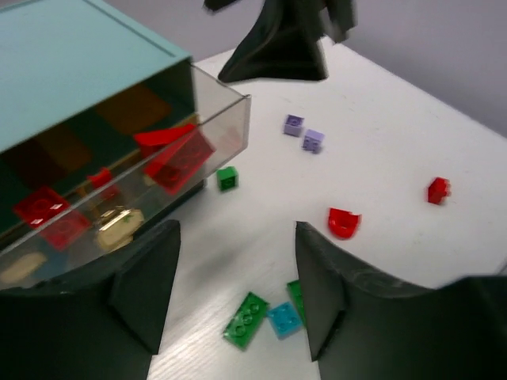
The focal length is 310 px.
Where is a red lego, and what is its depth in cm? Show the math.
Position in the image: (439, 190)
Endpoints: (438, 177), (438, 204)
Span in the image = 204 - 177 = 27 px
Actual span ≈ 4.4 cm
Depth = focal length * actual span / span in the image = 310 * 4.4 / 27 = 50.5 cm
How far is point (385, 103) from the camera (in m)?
0.67
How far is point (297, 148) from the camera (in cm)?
57.5
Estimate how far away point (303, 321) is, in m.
0.39
